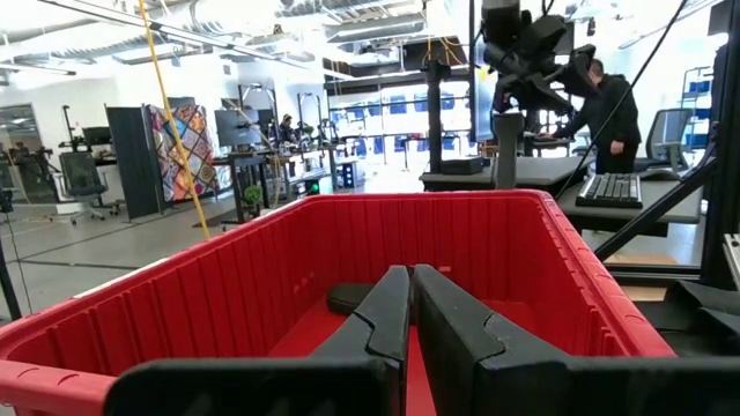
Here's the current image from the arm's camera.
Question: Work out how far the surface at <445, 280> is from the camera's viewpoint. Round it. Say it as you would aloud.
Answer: Nine centimetres.

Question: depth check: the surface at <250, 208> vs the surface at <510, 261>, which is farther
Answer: The surface at <250, 208>.

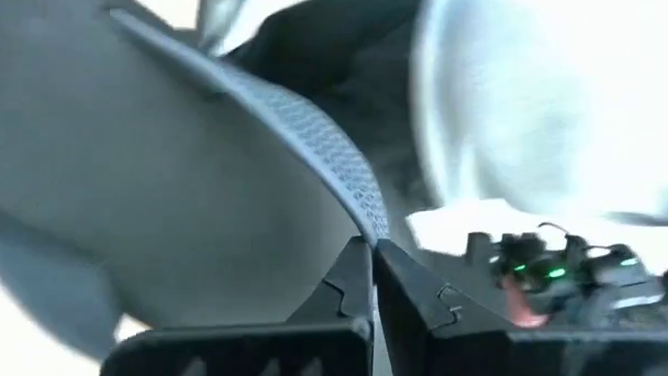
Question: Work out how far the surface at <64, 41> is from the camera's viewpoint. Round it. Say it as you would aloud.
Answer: Sixteen centimetres.

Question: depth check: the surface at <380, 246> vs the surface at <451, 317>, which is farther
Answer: The surface at <380, 246>.

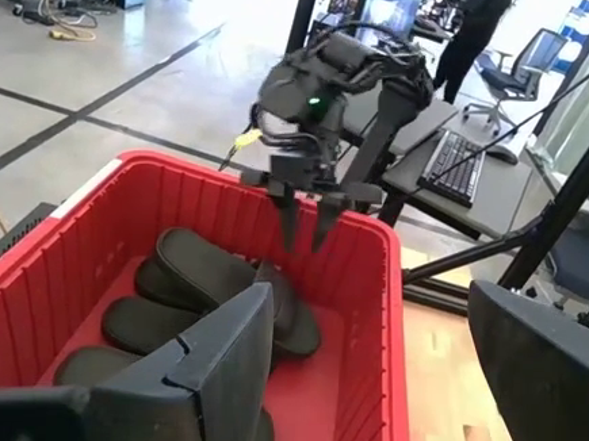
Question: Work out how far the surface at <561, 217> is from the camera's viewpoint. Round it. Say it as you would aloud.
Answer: Seventy-two centimetres.

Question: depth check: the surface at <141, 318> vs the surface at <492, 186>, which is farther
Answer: The surface at <492, 186>.

